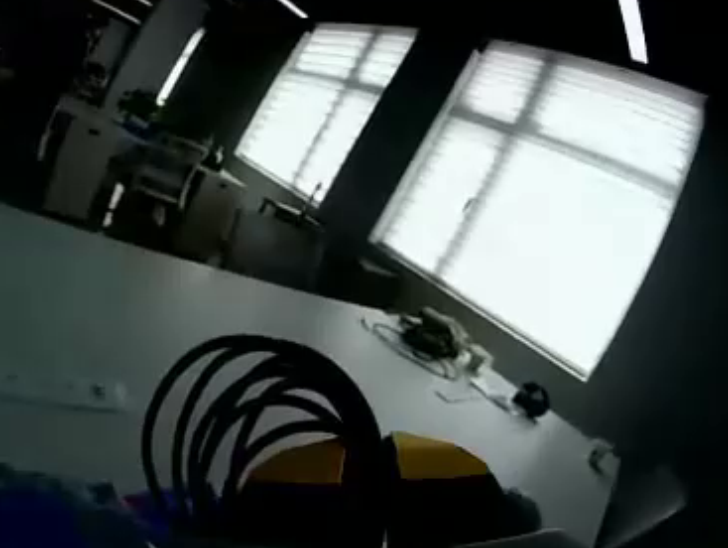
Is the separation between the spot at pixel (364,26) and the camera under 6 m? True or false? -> True.
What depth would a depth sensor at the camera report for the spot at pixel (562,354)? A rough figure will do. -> 2.1 m.
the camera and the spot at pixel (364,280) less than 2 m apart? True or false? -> False.
